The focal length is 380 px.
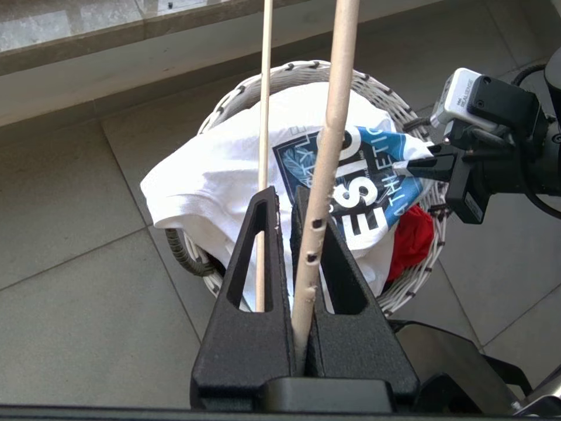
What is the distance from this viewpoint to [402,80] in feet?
3.373

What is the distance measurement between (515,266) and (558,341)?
242 mm

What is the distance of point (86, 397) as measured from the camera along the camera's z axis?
0.633m

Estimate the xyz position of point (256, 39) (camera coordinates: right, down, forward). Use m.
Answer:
(-0.047, -0.330, 0.737)

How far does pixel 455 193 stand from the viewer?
0.349 metres

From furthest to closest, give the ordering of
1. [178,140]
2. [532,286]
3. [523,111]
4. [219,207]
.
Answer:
1. [532,286]
2. [178,140]
3. [219,207]
4. [523,111]

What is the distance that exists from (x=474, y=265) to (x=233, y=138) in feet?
2.737

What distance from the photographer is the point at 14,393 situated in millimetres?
595

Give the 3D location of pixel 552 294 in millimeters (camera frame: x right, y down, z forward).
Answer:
(741, 230, 1095)

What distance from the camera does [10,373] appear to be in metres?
0.597

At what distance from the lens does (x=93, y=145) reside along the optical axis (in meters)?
0.704

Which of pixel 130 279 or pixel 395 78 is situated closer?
pixel 130 279

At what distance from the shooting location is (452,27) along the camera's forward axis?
1129 mm

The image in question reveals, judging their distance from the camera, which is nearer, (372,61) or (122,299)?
(122,299)

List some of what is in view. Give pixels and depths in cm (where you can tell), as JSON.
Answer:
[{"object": "cream wire hanger", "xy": [329, 146]}, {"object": "basket", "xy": [309, 67], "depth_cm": 51.3}]

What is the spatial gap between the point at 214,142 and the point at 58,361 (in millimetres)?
508

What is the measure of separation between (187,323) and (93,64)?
0.477 metres

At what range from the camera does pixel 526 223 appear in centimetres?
109.5
